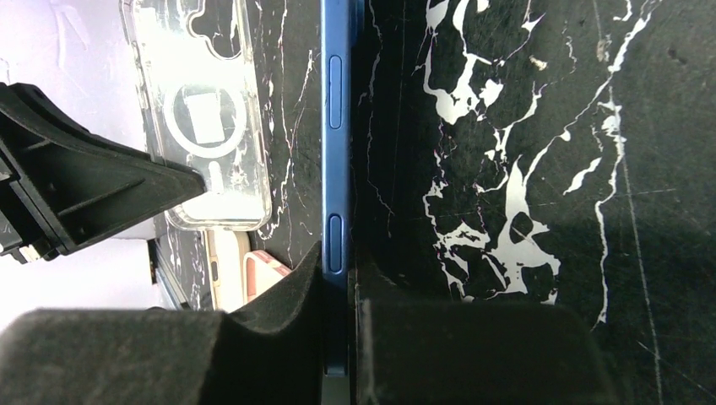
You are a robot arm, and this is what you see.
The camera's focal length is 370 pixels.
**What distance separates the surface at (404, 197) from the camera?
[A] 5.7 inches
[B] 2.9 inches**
A

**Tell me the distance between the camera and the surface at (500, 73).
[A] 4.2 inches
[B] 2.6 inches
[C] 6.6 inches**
A

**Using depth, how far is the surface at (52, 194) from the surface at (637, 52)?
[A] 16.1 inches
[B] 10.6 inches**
B

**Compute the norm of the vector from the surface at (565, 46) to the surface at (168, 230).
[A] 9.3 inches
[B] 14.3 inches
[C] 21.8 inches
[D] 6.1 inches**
C

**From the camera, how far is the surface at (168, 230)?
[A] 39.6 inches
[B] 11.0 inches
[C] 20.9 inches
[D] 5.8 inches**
C

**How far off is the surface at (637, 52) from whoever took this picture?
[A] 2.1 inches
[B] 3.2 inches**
B

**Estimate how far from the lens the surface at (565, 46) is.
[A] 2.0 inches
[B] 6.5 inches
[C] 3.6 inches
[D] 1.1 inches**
C

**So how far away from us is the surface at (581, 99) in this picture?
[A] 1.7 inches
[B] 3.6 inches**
B

